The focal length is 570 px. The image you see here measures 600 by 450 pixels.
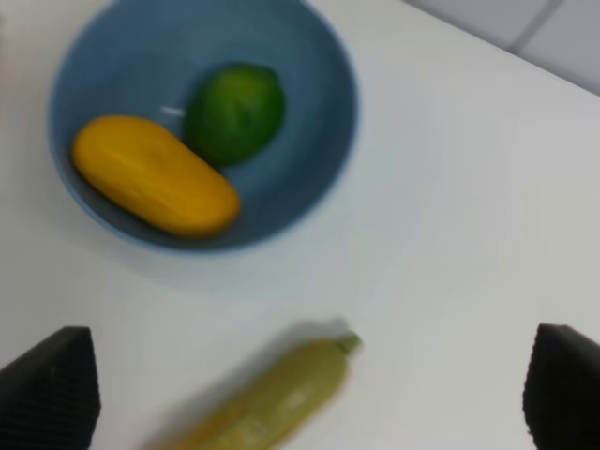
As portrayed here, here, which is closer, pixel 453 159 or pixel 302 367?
pixel 302 367

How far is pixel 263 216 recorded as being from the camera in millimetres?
400

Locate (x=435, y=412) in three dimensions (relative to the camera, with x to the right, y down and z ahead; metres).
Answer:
(0.098, 0.137, 0.422)

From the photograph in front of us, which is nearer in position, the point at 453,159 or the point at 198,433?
the point at 198,433

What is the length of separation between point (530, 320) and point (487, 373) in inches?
2.08

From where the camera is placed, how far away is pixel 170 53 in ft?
1.356

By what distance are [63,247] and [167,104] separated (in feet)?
0.435

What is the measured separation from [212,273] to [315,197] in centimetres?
11.0

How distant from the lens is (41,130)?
1.468 feet

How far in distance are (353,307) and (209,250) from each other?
0.134m

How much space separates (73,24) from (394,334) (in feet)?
1.150

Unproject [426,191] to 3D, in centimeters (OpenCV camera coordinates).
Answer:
(9.8, -2.7, 45.0)

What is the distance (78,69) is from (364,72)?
0.713ft

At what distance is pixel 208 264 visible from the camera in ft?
1.425

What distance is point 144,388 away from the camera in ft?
1.361

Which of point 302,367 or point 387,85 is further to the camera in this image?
point 387,85

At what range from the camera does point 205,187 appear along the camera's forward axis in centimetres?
38.7

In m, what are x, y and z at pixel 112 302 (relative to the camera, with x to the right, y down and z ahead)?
(-0.140, 0.057, 0.425)

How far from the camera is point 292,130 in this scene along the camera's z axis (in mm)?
432

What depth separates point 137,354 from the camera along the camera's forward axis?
1.375ft

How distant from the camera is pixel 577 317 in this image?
0.438 meters
